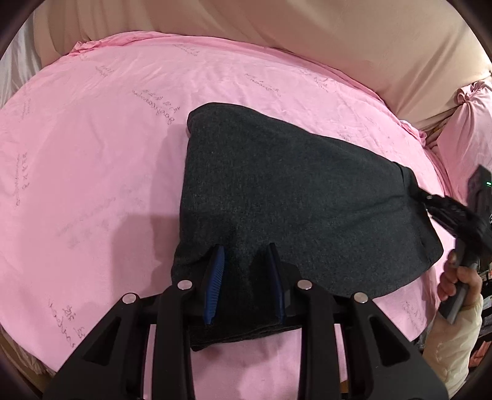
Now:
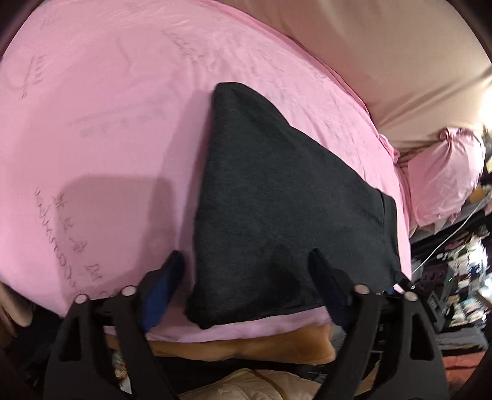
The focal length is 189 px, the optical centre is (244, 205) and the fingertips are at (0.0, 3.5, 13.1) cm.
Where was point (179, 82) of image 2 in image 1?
[154, 153]
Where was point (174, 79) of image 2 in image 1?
[148, 151]
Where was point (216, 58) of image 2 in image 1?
[194, 103]
